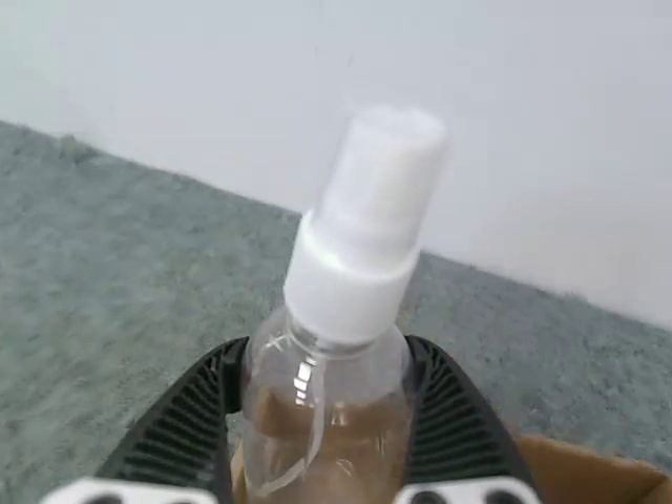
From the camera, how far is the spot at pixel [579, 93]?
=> The spot at pixel [579, 93] appears at a camera distance of 0.262m.
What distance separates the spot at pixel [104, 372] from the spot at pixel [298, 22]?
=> The straight-line distance between the spot at pixel [104, 372] and the spot at pixel [298, 22] is 0.236m.
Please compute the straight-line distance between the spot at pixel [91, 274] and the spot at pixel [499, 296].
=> The vector from the spot at pixel [91, 274] to the spot at pixel [499, 296] has a length of 0.285m.
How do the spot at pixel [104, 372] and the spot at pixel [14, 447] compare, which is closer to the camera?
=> From the camera's viewpoint, the closer of the spot at pixel [104, 372] and the spot at pixel [14, 447] is the spot at pixel [14, 447].
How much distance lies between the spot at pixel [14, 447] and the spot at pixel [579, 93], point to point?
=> The vector from the spot at pixel [14, 447] to the spot at pixel [579, 93] has a length of 0.349m.
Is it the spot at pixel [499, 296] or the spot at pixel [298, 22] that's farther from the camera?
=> Between the spot at pixel [499, 296] and the spot at pixel [298, 22], the one lying at greater depth is the spot at pixel [499, 296].
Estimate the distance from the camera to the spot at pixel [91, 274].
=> The spot at pixel [91, 274] sits 0.321m from the camera.
